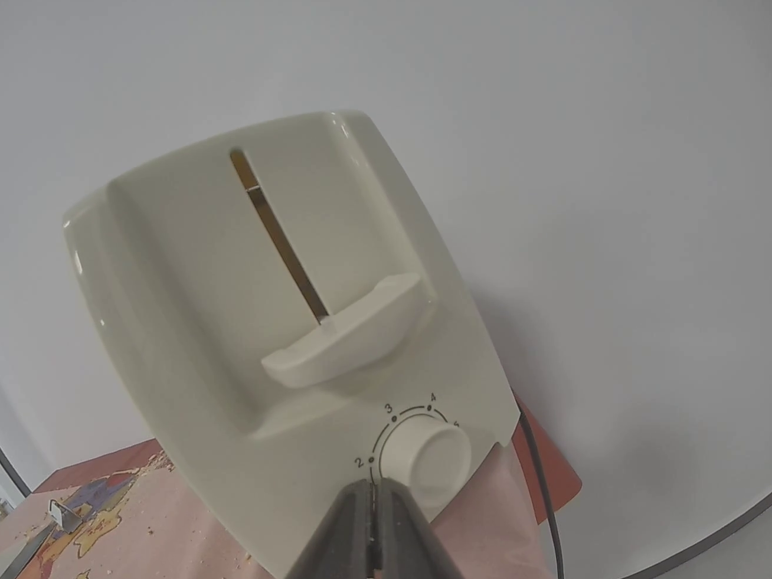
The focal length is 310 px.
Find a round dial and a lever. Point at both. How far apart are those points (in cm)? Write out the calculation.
Round dial: pixel (425, 458), depth ≈ 8.9 cm
Lever: pixel (347, 327), depth ≈ 7.8 cm
Offset in the image plane ≈ 4.6 cm
Depth offset = 8.9 − 7.8 = 1.1 cm
Total distance = √(offset in the image plane² + depth offset²) = √(4.6² + 1.1²) = 4.7 cm
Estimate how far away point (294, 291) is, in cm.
9.1
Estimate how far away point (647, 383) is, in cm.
27.0
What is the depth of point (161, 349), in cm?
6.9
